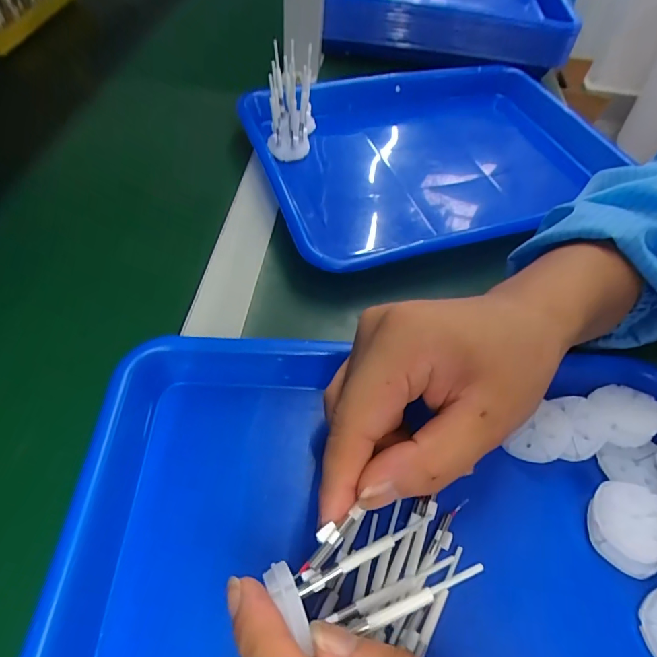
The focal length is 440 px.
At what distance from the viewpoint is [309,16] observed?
1.543ft

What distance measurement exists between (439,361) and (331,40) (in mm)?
486

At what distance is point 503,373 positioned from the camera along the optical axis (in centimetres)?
18.0

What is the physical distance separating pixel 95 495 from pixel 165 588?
0.059 meters

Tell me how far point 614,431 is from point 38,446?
82.9 cm

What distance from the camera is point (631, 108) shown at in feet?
5.738

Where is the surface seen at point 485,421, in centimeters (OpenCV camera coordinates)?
(6.2, 3.7, 17.3)

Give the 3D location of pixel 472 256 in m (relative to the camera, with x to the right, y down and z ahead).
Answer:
(0.114, -0.057, 0.349)

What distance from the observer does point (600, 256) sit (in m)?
0.242

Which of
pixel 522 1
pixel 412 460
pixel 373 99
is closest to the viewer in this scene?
pixel 412 460

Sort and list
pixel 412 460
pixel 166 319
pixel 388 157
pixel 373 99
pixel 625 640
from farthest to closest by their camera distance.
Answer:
pixel 166 319, pixel 373 99, pixel 388 157, pixel 625 640, pixel 412 460

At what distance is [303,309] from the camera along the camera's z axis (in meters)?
0.320

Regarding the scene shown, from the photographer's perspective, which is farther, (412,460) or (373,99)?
(373,99)

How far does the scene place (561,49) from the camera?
0.506 m

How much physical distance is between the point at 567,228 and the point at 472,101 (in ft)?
0.995

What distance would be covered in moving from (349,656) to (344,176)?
14.13 inches

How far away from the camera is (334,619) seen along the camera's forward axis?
0.531 feet

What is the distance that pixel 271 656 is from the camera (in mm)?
124

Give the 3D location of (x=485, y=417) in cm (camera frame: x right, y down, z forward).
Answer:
(6.2, 3.5, 17.4)

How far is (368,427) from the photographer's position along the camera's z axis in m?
0.169

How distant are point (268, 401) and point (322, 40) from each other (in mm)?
447

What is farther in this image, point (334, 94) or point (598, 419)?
point (334, 94)

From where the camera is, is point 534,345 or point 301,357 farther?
point 301,357
